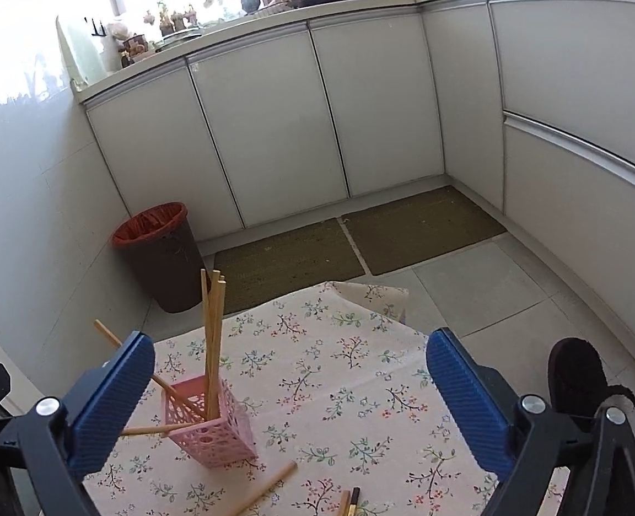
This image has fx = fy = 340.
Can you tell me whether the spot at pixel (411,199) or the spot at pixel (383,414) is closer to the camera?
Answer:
The spot at pixel (383,414).
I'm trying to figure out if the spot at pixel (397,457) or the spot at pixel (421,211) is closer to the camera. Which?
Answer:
The spot at pixel (397,457).
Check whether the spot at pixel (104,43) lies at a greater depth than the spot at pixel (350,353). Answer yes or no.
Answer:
Yes.
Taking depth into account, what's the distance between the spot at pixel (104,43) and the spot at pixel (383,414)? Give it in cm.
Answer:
160.8 centimeters.
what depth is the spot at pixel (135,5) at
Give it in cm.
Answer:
114.3 centimeters.
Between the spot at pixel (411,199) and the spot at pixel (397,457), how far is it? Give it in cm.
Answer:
108.9 centimeters.
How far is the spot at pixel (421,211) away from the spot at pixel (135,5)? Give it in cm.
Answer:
165.1 centimeters.
